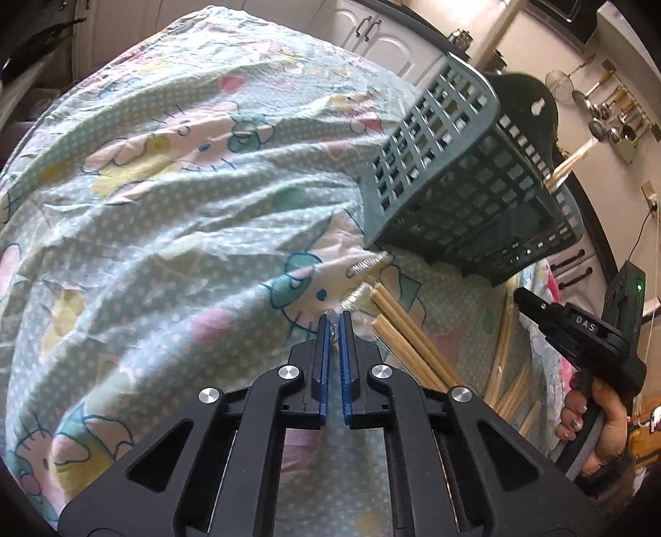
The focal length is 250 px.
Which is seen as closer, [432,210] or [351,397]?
[351,397]

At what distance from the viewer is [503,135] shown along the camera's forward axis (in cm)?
8.7

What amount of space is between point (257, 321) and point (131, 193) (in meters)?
0.09

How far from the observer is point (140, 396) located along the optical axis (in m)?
0.07

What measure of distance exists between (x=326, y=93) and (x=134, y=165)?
213 millimetres

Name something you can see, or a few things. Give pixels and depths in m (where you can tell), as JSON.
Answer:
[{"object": "dark green lattice utensil basket", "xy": [463, 178], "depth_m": 0.113}, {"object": "cartoon-print cloth", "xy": [165, 186], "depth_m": 0.110}, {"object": "clear plastic wrapper", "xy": [397, 326]}, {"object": "wooden stick", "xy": [572, 163]}]

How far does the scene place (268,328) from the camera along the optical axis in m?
0.11

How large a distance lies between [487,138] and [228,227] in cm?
13.3

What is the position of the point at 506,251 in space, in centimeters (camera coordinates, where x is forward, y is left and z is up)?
(17.8, -14.9, 1.0)

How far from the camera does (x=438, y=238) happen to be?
0.17m

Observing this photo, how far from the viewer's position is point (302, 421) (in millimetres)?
65

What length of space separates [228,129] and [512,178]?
7.07 inches

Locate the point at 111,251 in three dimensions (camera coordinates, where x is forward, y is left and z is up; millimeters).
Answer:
(86, 102, 5)

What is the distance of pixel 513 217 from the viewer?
0.14 m

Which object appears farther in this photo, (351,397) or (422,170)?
(422,170)

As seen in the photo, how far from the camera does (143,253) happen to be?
3.64 inches

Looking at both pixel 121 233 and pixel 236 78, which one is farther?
pixel 236 78

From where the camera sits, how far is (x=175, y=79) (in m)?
0.14
